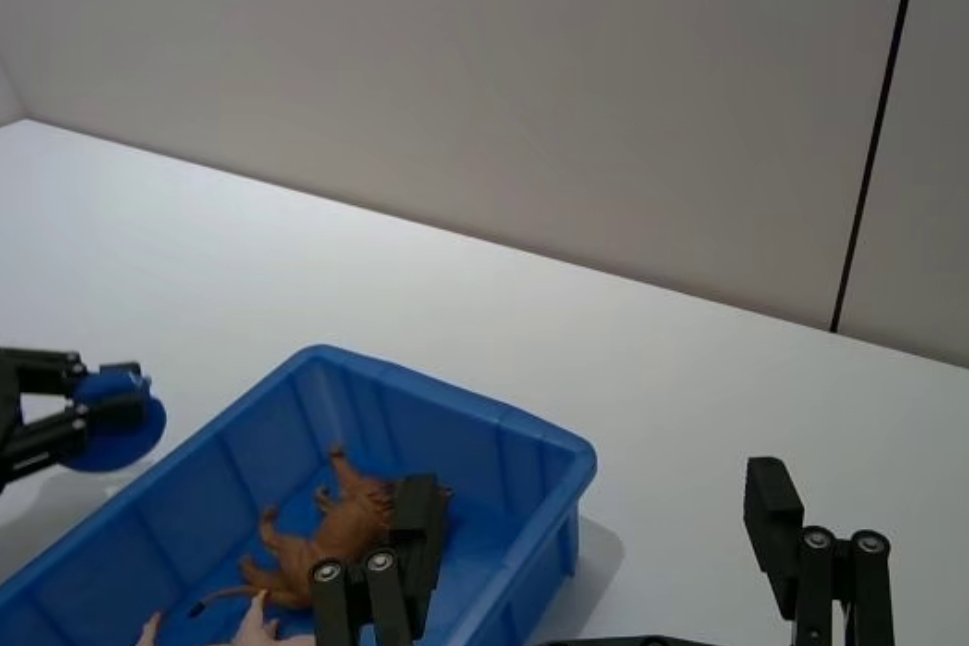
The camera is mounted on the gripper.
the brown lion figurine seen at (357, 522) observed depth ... 34.6 centimeters
